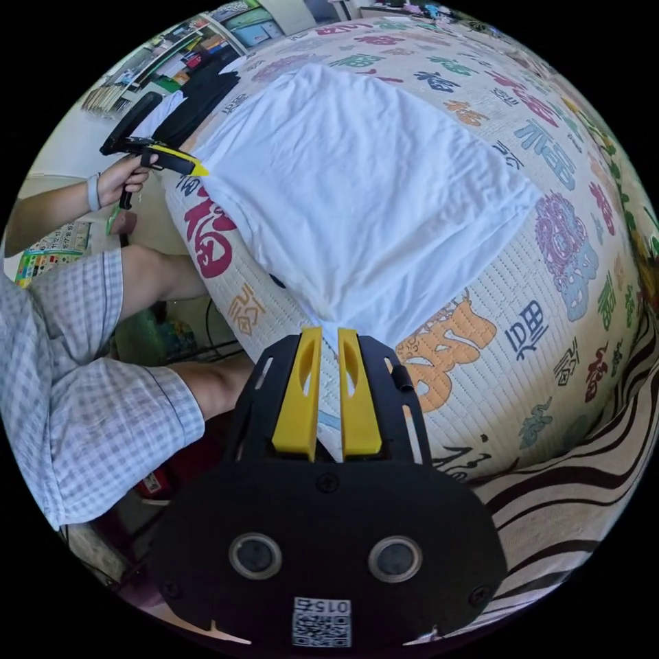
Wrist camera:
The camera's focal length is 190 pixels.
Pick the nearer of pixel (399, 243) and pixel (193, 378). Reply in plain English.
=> Pixel (399, 243), by the look of it.
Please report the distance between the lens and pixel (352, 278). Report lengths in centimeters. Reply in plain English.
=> That's 20.4 centimetres.
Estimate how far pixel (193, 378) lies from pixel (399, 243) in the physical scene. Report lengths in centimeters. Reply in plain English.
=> It comes to 38.6 centimetres.
